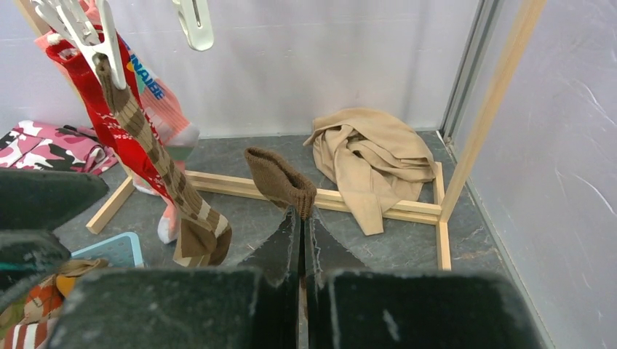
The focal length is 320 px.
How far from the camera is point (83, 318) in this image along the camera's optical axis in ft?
0.101

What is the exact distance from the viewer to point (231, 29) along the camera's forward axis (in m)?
0.598

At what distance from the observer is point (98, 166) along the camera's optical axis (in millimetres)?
675

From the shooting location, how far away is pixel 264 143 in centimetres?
71.3

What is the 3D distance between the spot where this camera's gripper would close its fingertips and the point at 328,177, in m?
0.471

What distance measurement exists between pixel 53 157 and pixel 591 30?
92.4 centimetres

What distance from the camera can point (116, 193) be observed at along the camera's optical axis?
596 millimetres

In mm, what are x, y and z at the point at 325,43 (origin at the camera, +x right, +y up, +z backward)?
(37, 259, -616)

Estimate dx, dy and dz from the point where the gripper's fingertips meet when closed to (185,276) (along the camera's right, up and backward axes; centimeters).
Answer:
(-1.1, 0.6, 11.6)

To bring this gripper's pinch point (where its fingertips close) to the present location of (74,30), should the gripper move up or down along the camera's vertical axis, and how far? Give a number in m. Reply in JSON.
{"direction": "up", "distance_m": 0.105}

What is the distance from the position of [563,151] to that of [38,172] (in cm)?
54.0

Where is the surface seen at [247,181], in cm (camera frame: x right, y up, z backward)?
(-10.8, -1.1, -57.8)

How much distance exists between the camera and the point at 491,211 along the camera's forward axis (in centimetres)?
59.2

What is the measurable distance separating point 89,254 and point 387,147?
51.8 centimetres

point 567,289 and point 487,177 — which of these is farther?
point 487,177

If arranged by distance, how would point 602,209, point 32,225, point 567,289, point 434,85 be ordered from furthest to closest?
point 434,85, point 567,289, point 602,209, point 32,225

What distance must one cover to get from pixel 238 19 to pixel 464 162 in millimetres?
467

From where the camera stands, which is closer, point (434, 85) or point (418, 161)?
point (418, 161)

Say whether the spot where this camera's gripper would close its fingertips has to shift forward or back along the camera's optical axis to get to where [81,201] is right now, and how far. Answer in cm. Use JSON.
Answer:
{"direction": "forward", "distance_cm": 2.6}

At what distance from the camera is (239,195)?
23.79 inches

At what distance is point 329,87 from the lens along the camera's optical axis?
0.680 meters

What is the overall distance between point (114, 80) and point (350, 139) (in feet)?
1.522

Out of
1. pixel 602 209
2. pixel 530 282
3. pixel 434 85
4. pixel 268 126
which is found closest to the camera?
pixel 602 209

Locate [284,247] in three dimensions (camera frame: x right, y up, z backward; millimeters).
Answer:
(-6, -21, -92)

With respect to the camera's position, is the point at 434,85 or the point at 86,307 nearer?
the point at 86,307

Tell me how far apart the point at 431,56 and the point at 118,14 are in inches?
23.94

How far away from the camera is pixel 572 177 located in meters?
0.397
